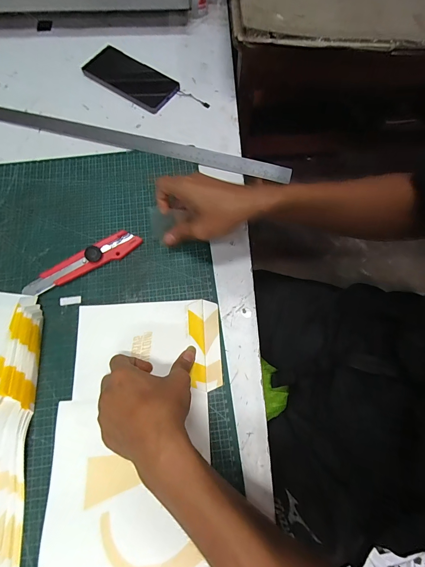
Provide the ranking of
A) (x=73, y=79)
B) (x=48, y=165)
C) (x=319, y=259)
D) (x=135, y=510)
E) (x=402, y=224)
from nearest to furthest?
1. (x=135, y=510)
2. (x=402, y=224)
3. (x=48, y=165)
4. (x=73, y=79)
5. (x=319, y=259)

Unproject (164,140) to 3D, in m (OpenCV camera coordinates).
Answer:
(-0.080, -0.235, 0.479)

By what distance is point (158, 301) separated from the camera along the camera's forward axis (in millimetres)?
384

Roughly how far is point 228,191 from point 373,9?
0.388 meters

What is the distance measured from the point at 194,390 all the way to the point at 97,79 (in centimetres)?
56.5

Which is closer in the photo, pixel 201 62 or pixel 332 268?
pixel 201 62

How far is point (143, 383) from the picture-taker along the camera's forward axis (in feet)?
0.913

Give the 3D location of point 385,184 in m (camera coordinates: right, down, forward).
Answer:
(0.207, -0.118, 0.349)

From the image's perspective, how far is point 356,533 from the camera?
0.380m

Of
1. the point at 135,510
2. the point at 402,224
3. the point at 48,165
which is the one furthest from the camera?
the point at 48,165

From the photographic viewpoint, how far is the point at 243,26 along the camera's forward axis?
1.378 ft

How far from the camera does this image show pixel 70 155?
47.5 cm

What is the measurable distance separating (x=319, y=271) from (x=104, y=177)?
0.902m

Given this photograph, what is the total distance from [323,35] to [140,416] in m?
0.554

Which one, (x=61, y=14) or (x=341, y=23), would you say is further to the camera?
(x=61, y=14)

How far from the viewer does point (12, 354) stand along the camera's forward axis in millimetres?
341

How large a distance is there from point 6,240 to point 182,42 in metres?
0.491

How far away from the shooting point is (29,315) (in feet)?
1.181

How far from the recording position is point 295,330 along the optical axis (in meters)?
0.476

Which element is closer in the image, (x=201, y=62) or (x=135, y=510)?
(x=135, y=510)

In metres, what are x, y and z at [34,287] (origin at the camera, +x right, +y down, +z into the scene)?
(-0.235, 0.005, 0.385)

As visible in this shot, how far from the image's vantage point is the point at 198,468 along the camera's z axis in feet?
0.767

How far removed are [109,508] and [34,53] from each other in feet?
2.532
